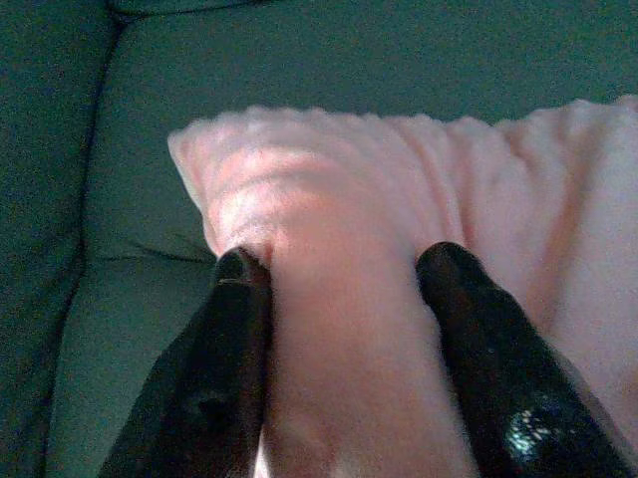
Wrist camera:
### I'm trying to tell which is farther from the camera, point 165,55 or point 66,424. Tell me briefly.
Probably point 165,55.

### Is point 144,350 out past 20 inches from the camera?
no

### Work out which of point 529,21 and point 398,385 is closer to the camera. Tell me briefly.
Point 398,385 is nearer the lens.

### Please report the distance between the lens and point 285,243. Give it in inches. Tell me briefly.
It's 3.4 inches away.

### Depth estimate for point 323,376, please. Give it in inches. Tell me briefly.
It's 2.7 inches away.

### What is the Euclidean distance between point 323,376 and point 144,350 (inches)? Tell me briefly.
Just about 8.2 inches.

### Give an estimate of the distance between point 398,385 and point 285,243. Give it in inches. Tell me briefly.
I'd say 1.5 inches.

